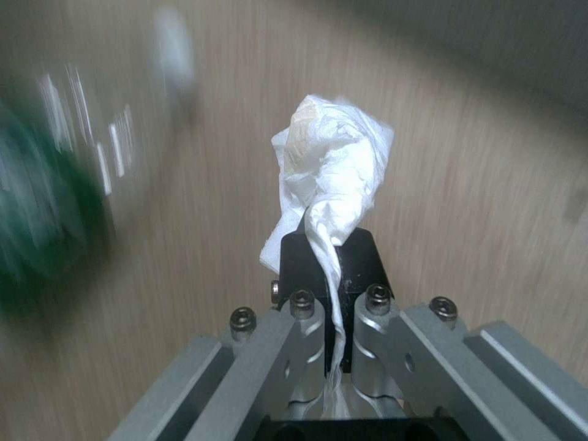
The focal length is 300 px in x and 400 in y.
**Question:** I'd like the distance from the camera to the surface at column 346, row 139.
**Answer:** approximately 13 centimetres

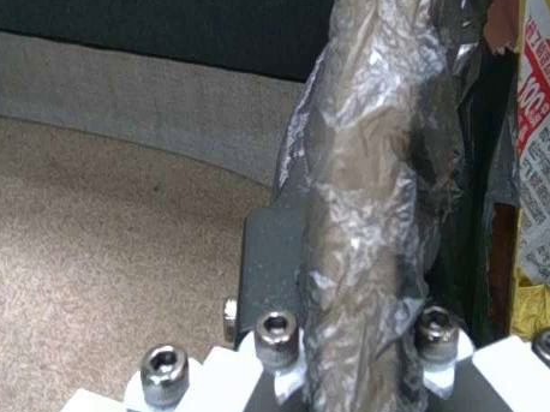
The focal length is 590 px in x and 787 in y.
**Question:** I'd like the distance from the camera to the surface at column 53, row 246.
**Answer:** approximately 58 centimetres

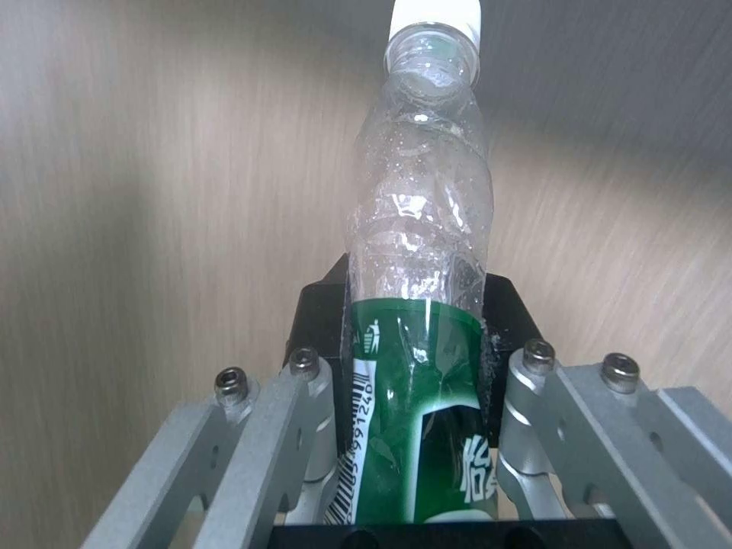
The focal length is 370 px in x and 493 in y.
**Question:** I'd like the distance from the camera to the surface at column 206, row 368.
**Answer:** approximately 24 centimetres

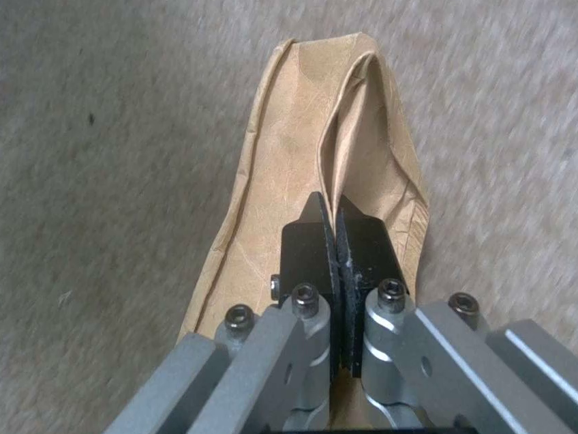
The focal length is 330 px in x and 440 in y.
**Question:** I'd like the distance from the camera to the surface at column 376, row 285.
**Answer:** approximately 10 centimetres

